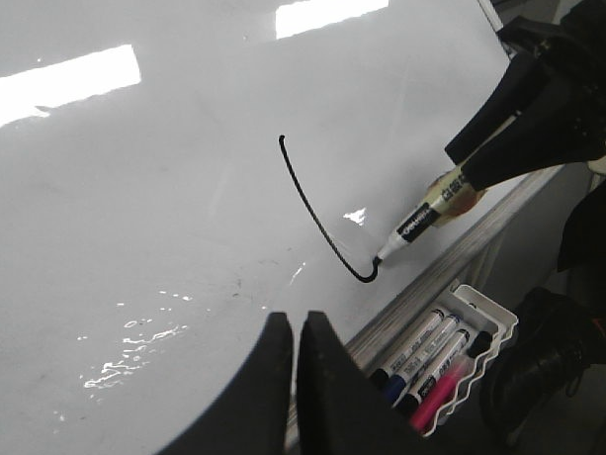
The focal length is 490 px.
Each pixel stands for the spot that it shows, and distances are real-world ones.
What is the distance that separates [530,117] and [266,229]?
0.164 m

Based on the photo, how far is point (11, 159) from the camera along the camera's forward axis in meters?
0.212

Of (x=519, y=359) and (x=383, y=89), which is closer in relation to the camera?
(x=383, y=89)

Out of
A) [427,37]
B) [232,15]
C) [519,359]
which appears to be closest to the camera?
[232,15]

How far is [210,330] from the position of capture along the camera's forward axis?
0.820ft

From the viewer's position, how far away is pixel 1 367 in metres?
0.195

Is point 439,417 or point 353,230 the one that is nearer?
point 353,230

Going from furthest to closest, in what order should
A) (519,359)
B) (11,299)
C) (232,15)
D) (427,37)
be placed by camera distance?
(519,359)
(427,37)
(232,15)
(11,299)

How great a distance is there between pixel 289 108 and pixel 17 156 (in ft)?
0.541

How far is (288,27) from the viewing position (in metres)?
0.336

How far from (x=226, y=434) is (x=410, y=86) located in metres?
0.387

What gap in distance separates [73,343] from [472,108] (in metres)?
0.397

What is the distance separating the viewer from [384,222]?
0.351 metres

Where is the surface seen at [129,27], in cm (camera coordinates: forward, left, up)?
(26.1, 9.4, 10.8)

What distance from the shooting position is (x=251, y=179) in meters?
0.289

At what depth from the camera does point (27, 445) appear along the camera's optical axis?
0.194 meters

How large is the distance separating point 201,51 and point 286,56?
66 millimetres

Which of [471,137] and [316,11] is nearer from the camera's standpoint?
[471,137]

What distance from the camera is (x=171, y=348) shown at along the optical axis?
0.236 metres

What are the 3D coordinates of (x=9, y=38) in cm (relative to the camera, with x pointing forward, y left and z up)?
(22.2, 13.5, 8.7)

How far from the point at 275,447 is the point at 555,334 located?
2.827 feet

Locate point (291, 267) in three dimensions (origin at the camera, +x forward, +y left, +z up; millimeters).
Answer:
(291, 7, -24)

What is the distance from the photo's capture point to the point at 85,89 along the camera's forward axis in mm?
239
